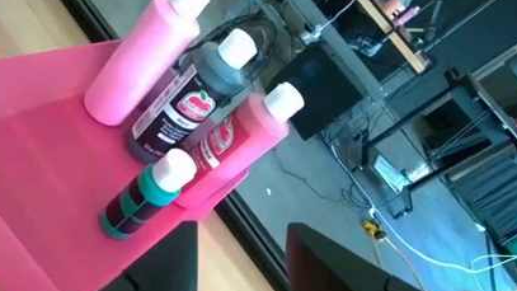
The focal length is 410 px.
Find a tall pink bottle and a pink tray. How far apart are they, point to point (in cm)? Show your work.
Tall pink bottle: at (165, 31), depth: about 35.0 cm
Pink tray: at (19, 168), depth: about 33.5 cm
Difference across the image: about 16.6 cm
Depth difference = 35.0 - 33.5 = 1.5 cm
Distance = sqrt(difference across the image^2 + depth difference^2) = sqrt(16.6^2 + 1.5^2) = 16.7 cm
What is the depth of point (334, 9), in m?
2.737
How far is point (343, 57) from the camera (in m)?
2.700
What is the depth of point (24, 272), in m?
0.241
